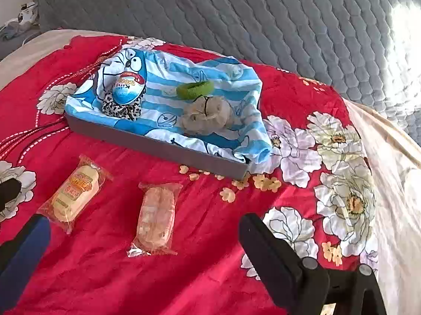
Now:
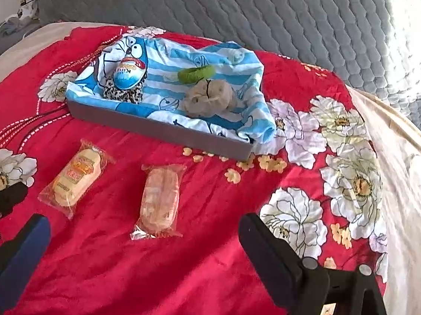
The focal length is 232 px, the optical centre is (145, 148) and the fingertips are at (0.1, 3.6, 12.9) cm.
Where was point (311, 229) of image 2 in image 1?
[303, 247]
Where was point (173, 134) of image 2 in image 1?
[171, 152]
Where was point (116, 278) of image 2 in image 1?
[113, 292]
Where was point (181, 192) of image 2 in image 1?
[177, 210]
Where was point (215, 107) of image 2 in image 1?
[213, 125]
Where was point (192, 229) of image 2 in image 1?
[187, 247]
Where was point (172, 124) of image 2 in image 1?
[169, 143]
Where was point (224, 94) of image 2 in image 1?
[222, 112]
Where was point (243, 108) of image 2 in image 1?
[240, 126]
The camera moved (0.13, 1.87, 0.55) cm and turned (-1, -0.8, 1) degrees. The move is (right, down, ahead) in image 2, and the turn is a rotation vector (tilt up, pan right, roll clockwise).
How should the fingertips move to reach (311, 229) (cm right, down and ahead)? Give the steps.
Match in image 1: (303, 247)
Lens distortion: too large to triangulate
Depth by eye ~ 21.2 cm
Right of the camera ~ 19.9 cm
Down from the camera ~ 9.7 cm
From the fingertips = (right, down, depth) - fingertips = (19.9, 9.7, 21.2) - (0.1, 3.6, 12.9) = (19.8, 6.1, 8.3) cm
If I closed now, would that point be between the fingertips? no
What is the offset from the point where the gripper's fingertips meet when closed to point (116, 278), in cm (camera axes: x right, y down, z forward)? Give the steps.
Match in image 1: (113, 292)
Lens distortion: too large to triangulate
Depth by eye ~ 21.3 cm
Right of the camera ~ -3.1 cm
Down from the camera ~ 13.6 cm
From the fingertips = (right, down, depth) - fingertips = (-3.1, 13.6, 21.3) - (0.1, 3.6, 12.9) = (-3.2, 10.0, 8.4) cm
If I closed now, would that point be between the fingertips? no
